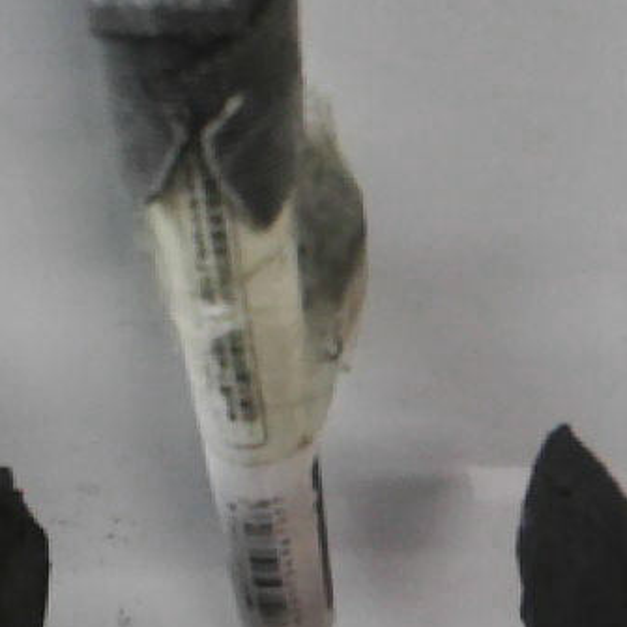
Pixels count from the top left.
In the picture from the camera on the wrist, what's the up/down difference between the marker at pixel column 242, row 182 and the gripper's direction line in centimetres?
up: 5.3
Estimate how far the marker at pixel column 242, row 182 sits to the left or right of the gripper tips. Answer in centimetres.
left: 0.4
